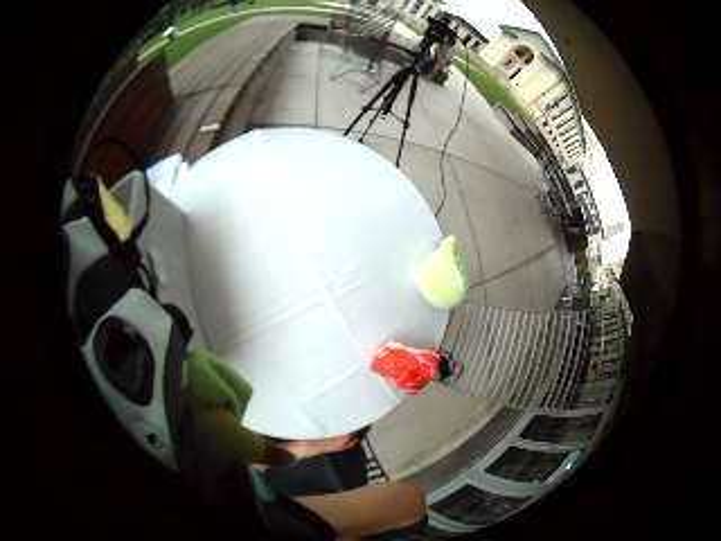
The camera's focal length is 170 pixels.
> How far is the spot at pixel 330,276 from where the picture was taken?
Around 345 millimetres
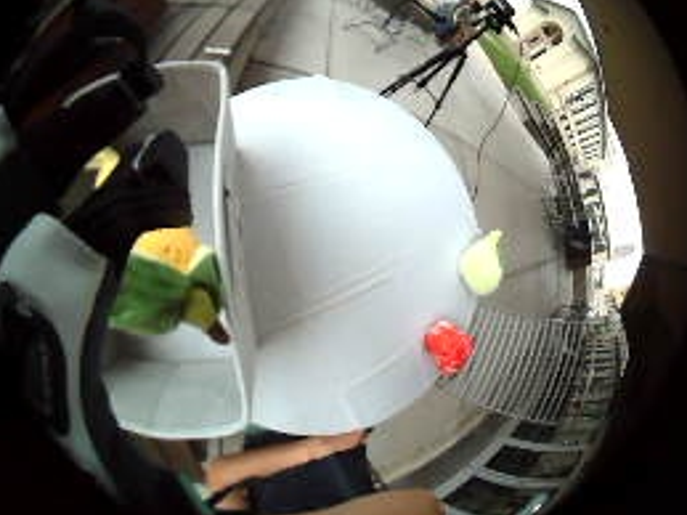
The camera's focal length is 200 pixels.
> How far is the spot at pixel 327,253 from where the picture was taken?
Around 362 millimetres
